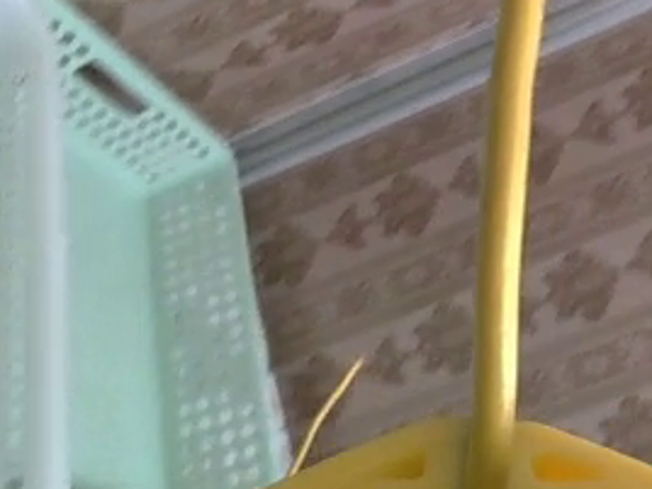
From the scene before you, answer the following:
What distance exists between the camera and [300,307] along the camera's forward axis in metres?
0.979

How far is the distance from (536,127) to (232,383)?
1.320 feet

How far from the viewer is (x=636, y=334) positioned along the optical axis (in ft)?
2.738

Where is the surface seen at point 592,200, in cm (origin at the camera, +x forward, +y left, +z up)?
(87.7, -25.2, 4.1)

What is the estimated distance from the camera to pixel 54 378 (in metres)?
0.448

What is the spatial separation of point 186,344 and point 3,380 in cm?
29.2

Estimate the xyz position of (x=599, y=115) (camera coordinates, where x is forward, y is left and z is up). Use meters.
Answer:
(0.891, -0.266, 0.124)

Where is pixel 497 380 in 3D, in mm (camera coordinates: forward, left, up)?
(78, -14, -11)

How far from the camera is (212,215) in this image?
2.510ft

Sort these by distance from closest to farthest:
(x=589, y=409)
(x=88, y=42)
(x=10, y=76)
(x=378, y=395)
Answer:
1. (x=10, y=76)
2. (x=88, y=42)
3. (x=589, y=409)
4. (x=378, y=395)

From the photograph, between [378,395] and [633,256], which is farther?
[378,395]

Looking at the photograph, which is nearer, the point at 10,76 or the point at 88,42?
the point at 10,76

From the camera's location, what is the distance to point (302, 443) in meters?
0.942

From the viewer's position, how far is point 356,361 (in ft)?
3.082

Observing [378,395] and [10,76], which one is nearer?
[10,76]

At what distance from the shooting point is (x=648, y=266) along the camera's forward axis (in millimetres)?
842

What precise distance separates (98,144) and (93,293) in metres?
0.117

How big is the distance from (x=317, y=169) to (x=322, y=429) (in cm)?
26.3

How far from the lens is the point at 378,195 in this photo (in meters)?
0.971

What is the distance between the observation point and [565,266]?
0.874 meters

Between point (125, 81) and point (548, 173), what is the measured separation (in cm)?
41.8

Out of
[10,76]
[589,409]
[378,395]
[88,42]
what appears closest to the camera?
[10,76]

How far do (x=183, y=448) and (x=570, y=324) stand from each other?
0.363m
